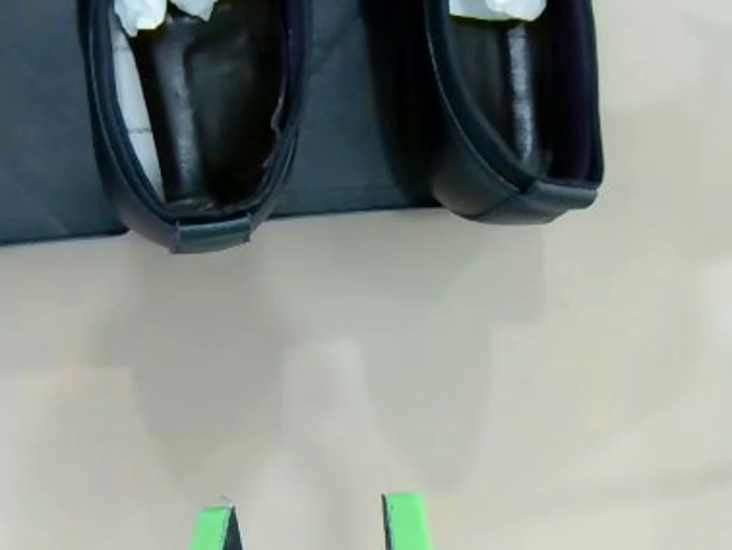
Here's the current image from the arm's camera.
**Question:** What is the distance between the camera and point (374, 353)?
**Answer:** The camera is 38.3 cm from point (374, 353).

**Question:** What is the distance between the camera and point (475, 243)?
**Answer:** The camera is 39.8 cm from point (475, 243).

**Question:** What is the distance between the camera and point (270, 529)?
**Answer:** The camera is 36.9 cm from point (270, 529).

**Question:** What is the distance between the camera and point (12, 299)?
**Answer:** The camera is 33.8 cm from point (12, 299).

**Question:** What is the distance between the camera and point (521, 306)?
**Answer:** The camera is 40.4 cm from point (521, 306).

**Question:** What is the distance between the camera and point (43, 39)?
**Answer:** The camera is 26.7 cm from point (43, 39).

